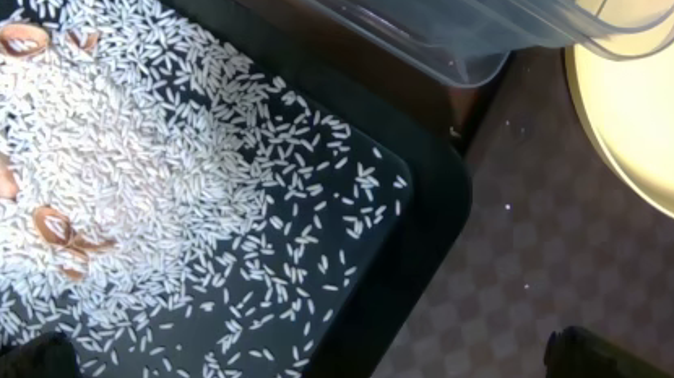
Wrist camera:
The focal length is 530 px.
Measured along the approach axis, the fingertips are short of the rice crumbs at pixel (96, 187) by 13 centimeters.
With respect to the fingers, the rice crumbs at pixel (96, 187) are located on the left.
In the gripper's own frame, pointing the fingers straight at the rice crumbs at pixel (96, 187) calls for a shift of 9 centimeters left and 3 centimeters down.
